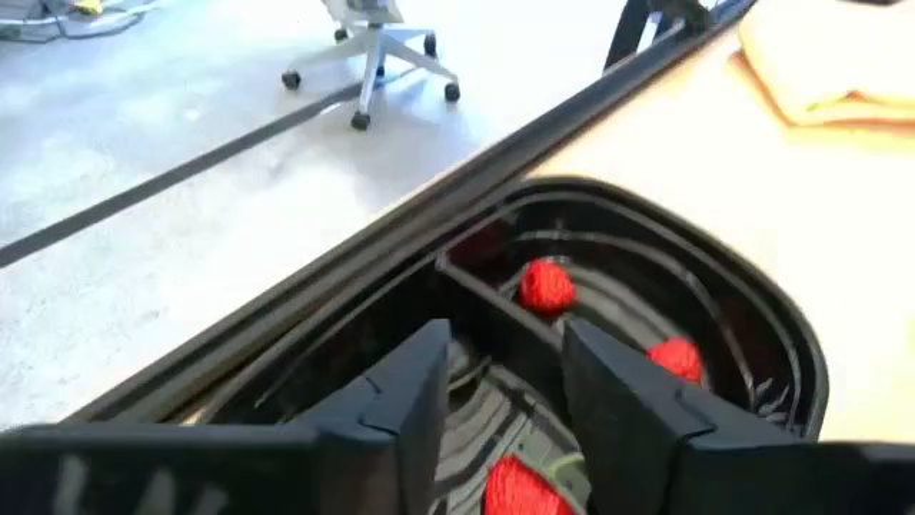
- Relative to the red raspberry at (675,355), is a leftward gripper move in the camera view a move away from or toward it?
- away from
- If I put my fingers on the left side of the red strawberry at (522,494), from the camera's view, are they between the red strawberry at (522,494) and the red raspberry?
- no
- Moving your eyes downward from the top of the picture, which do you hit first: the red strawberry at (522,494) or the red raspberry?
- the red raspberry
